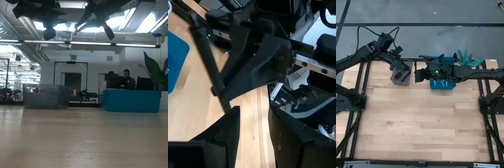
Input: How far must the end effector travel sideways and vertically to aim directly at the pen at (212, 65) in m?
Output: left 0.032 metres, then up 0.030 metres
